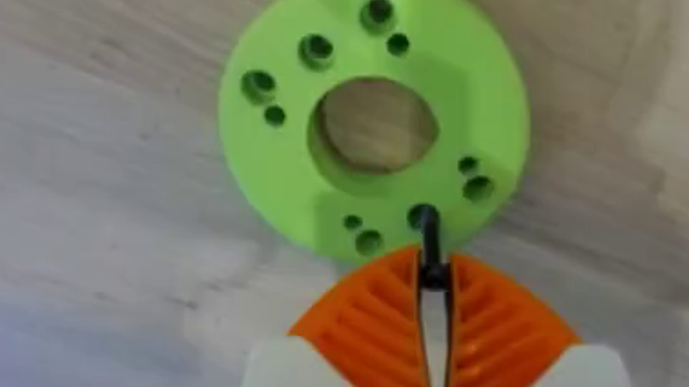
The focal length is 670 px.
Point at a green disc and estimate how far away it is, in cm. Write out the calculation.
Pixel: (374, 22)
Edge pixels: (220, 133), (523, 89)
Span in the image = sqrt((523 - 220)^2 + (133 - 89)^2) = 306 px
Actual span: about 8.7 cm
Distance from the camera = focal length * actual span / span in the image = 670 * 8.7 / 306 = 19.0 cm
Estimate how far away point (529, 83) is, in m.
0.202
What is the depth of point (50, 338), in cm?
25.6
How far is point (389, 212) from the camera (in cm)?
21.1
